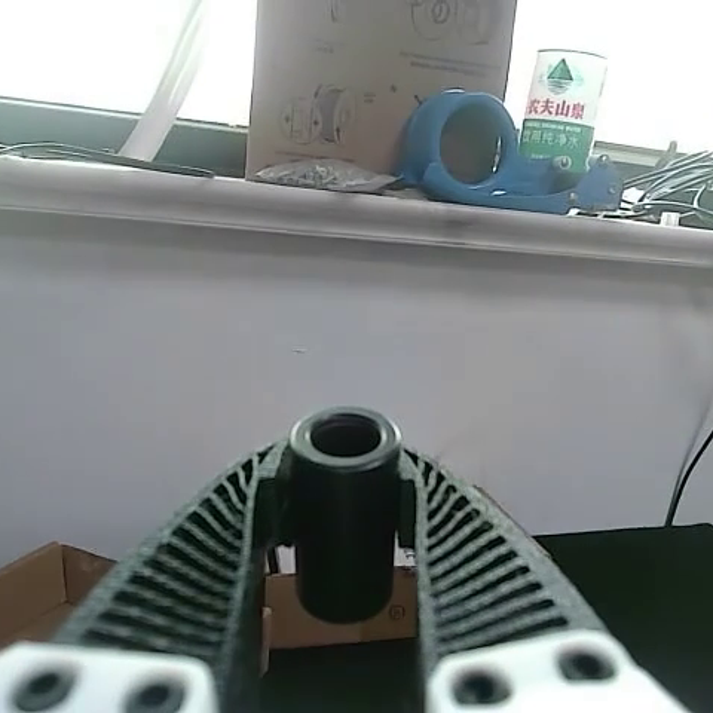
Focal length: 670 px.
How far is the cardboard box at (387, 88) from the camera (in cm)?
52.3
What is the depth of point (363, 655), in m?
0.411
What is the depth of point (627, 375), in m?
0.588
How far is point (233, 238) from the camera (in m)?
0.459
